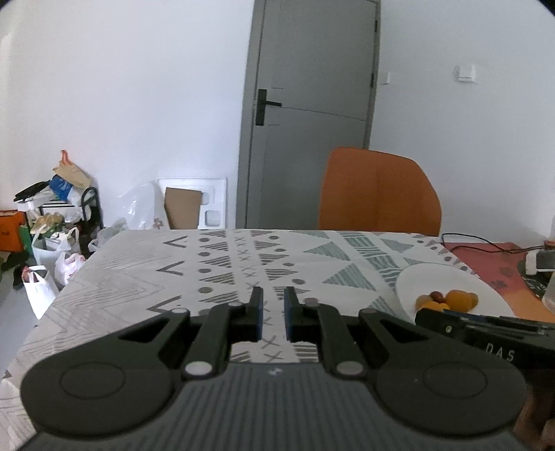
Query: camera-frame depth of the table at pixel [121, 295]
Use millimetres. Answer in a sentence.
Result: Looking through the camera, the table at pixel [121, 295] is about 287 millimetres away.
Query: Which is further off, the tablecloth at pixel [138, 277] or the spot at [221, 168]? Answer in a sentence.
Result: In this photo, of the tablecloth at pixel [138, 277] and the spot at [221, 168], the more distant one is the spot at [221, 168].
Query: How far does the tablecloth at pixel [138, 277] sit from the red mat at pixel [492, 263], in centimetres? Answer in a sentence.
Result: The distance separating the red mat at pixel [492, 263] and the tablecloth at pixel [138, 277] is roughly 75.3 centimetres.
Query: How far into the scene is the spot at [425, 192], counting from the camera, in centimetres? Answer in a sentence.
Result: From the lens, the spot at [425, 192] is about 78.8 centimetres away.
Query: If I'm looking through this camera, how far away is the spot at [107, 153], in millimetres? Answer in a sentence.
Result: The spot at [107, 153] appears at a camera distance of 1420 millimetres.
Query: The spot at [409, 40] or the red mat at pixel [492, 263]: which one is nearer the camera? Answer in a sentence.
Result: In this photo, of the spot at [409, 40] and the red mat at pixel [492, 263], the one closer to the camera is the red mat at pixel [492, 263].
